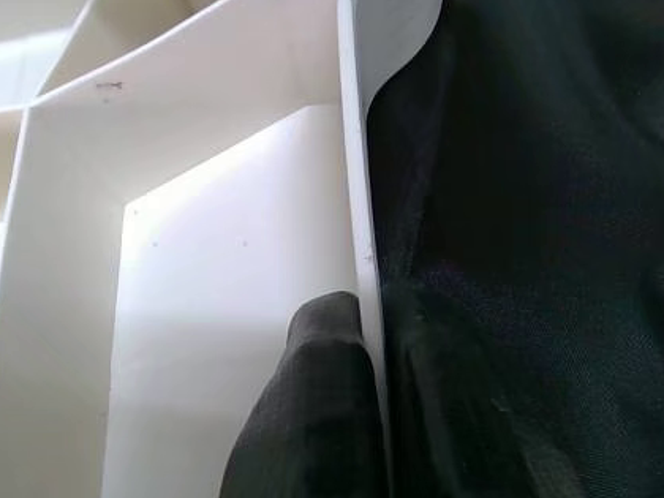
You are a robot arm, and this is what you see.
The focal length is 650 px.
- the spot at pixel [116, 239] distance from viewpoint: 14 centimetres
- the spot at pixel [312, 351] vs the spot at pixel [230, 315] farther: The spot at pixel [230, 315]
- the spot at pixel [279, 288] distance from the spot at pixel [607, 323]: 6 centimetres
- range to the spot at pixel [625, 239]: 12 centimetres
